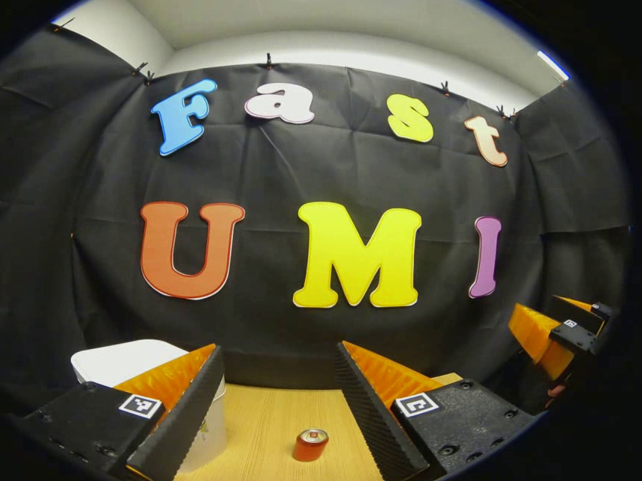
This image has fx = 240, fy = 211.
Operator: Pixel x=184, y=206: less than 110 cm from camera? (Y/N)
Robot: Y.
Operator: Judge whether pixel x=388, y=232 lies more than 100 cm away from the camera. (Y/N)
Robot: N.
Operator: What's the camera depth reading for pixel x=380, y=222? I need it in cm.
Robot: 59.1 cm.
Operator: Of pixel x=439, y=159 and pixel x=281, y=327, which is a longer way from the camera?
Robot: Pixel x=439, y=159.
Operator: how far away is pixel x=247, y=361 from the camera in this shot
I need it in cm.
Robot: 52.5 cm.
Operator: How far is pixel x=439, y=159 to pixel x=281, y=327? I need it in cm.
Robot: 73.1 cm.
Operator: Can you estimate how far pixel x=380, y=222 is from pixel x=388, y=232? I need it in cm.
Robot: 3.7 cm.
